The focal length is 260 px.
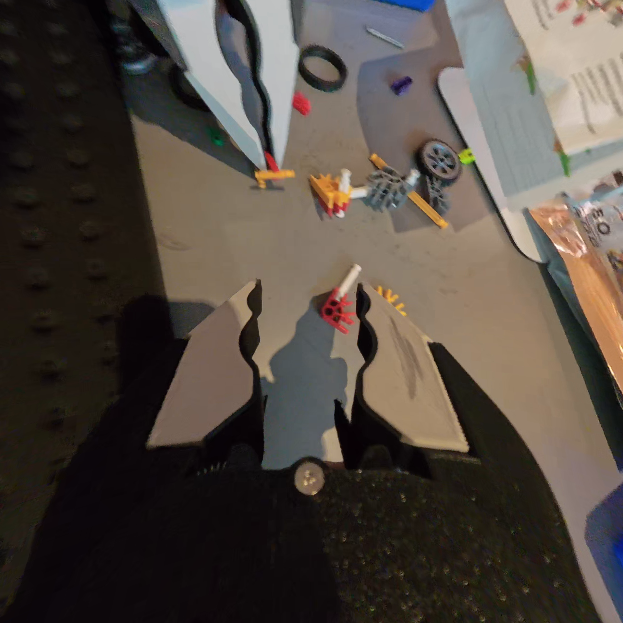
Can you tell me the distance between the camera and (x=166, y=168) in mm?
176

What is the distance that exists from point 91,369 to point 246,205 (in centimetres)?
13.3

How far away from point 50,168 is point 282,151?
128 millimetres

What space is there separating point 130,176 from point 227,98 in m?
0.072

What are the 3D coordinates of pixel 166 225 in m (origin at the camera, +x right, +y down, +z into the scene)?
(-0.093, -0.055, 0.168)

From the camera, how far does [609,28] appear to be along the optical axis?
111mm

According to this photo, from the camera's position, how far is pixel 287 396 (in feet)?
0.531

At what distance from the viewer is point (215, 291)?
166mm

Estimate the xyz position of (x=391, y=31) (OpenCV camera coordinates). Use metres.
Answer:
(0.084, -0.293, 0.273)

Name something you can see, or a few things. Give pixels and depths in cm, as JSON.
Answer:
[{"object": "white rod", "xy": [348, 278], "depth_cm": 18.5}]

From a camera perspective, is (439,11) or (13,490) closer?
(13,490)

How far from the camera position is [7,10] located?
0.493 feet

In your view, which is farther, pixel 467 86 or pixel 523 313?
pixel 467 86

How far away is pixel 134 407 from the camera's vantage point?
68 millimetres

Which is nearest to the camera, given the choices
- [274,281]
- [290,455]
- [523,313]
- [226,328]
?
[226,328]

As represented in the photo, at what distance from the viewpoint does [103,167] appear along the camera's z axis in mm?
145

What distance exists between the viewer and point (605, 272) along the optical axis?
0.242m
